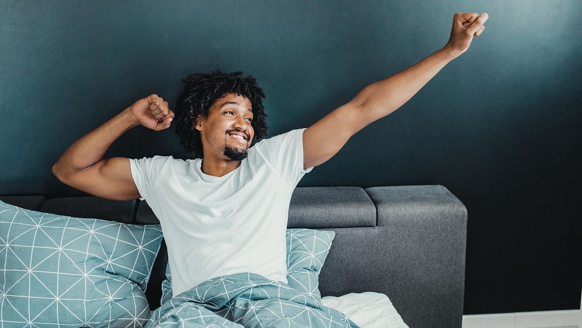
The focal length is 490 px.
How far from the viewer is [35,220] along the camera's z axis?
1.76m

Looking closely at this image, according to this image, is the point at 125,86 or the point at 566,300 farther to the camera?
the point at 566,300

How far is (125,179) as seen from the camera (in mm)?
1803

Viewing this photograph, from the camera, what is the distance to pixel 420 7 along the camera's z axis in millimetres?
2023

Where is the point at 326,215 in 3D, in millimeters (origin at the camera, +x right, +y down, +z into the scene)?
(140, 205, 1942)

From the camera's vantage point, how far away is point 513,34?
207 cm

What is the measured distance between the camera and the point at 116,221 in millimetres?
1896

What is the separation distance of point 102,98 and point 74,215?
49 cm

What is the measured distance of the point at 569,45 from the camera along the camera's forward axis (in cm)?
211

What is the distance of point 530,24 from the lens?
207cm

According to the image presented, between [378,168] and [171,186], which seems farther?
[378,168]

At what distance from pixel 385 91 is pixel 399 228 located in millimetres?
635

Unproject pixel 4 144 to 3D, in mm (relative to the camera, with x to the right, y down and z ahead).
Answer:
(-1201, -83, 2041)

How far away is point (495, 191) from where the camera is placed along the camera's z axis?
2260 millimetres

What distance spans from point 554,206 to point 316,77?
4.23 feet

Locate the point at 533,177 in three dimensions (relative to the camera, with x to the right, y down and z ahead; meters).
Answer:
(1.12, 0.06, 2.26)

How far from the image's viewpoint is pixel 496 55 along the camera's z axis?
6.86ft

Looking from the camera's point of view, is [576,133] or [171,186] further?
[576,133]

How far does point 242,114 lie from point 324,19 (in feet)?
1.85

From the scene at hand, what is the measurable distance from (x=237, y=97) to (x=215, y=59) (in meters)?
0.29

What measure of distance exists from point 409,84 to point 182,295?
3.26 feet
